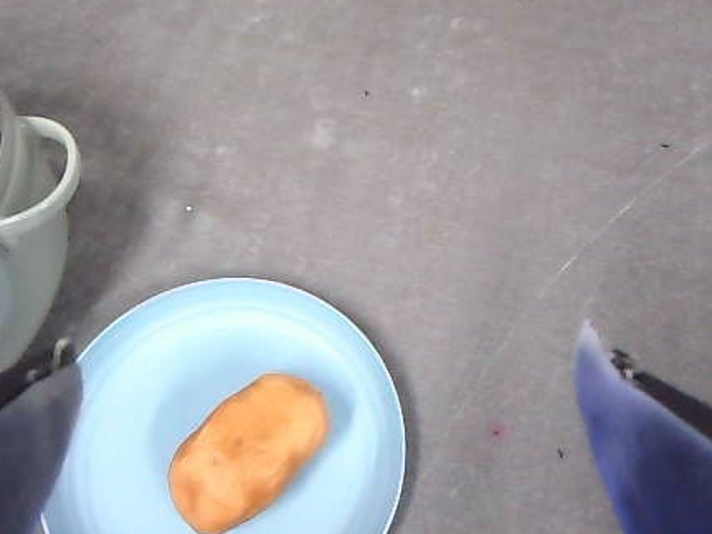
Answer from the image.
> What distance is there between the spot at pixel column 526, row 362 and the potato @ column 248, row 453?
about 7.3 in
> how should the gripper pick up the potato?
close the fingers gently across its narrower sides and lift it straight up.
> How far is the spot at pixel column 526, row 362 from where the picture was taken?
about 18.4 in
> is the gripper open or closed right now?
open
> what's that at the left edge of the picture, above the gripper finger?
it's a pale, whitish container with a loop handle, partly out of view.
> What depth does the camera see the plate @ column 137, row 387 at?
about 17.5 in
